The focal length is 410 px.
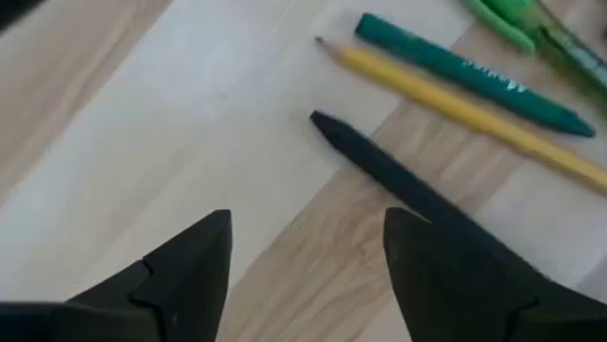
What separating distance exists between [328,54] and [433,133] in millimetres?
48

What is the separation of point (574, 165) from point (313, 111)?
0.094 m

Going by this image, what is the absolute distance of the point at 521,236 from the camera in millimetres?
155

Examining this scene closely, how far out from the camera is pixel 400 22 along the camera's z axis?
5.88 inches

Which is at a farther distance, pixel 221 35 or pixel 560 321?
pixel 221 35

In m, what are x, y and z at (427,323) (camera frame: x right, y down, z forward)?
(0.025, 0.031, 0.086)

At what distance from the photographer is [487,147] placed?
0.153 metres

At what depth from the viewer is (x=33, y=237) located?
0.153m

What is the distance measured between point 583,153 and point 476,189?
1.58 inches

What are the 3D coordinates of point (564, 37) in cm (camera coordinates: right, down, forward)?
(9.0, -4.7, 14.6)

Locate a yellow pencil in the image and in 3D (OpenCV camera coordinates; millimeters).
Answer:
(486, 123), at (63, -17, 147)

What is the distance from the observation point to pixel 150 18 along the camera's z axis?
0.148 m

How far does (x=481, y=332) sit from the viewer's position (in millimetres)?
68

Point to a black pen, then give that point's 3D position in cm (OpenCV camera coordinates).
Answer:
(396, 179), at (3.3, 0.3, 14.9)

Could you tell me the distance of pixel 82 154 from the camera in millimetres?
151

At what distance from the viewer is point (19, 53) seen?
0.148 meters

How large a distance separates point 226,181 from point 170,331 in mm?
93
